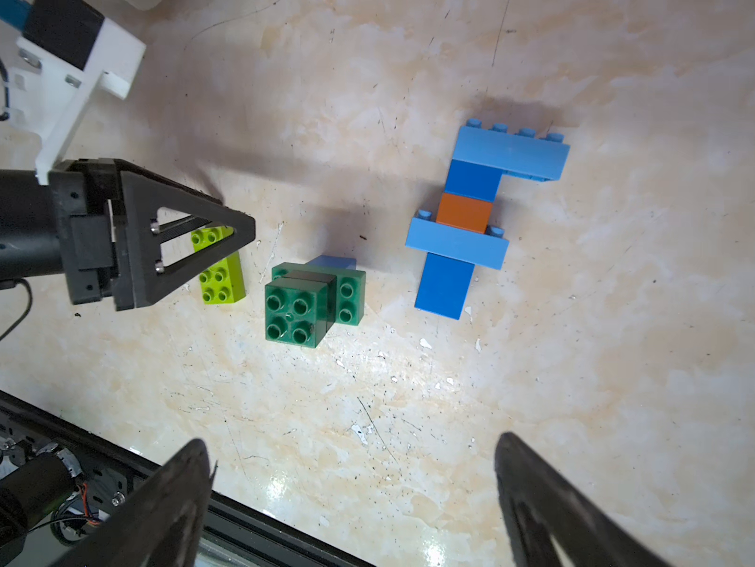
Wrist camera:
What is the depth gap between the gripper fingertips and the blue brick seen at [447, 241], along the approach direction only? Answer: Along the gripper's pointing direction, the blue brick seen at [447, 241] lies ahead of the fingertips by 136 mm.
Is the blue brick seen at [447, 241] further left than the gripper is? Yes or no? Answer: No.
